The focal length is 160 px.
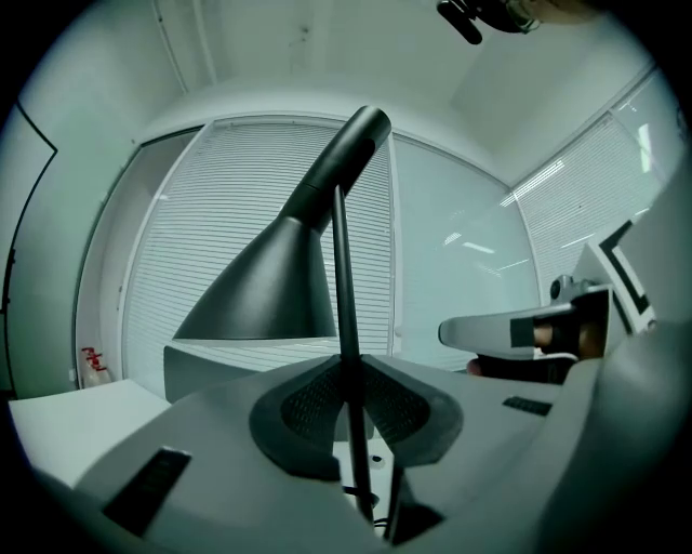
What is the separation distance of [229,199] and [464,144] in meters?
1.75

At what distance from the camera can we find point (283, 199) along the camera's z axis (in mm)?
625

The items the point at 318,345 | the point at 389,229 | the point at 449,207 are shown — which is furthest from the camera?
the point at 449,207

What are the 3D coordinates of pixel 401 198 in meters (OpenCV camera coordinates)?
(0.265, -0.381, 0.730)

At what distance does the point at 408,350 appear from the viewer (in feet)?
1.87

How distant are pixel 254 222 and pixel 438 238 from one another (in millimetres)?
815

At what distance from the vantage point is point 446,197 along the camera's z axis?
79.0cm

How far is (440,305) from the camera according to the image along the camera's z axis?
0.63 meters

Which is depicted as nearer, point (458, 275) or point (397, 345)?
point (397, 345)

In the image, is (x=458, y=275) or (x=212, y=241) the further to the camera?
(x=458, y=275)

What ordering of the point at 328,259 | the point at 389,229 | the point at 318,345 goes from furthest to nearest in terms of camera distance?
1. the point at 389,229
2. the point at 328,259
3. the point at 318,345

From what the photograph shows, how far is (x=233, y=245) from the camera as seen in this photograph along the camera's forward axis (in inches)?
21.50

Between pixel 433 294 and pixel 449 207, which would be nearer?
pixel 433 294

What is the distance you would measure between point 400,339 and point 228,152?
1226 mm

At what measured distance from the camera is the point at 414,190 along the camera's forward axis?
757 millimetres

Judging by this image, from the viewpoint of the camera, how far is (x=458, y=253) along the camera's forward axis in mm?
714

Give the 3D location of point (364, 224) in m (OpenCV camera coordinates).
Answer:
(0.074, -0.218, 0.664)

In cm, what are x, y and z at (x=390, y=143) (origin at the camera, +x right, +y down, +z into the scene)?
(26.0, -79.7, 79.9)

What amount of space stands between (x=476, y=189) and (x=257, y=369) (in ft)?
5.10

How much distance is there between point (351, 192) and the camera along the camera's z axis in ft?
2.26

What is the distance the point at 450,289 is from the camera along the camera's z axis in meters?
0.66

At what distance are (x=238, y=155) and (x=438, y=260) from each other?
1128 mm

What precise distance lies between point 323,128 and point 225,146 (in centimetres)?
58.3
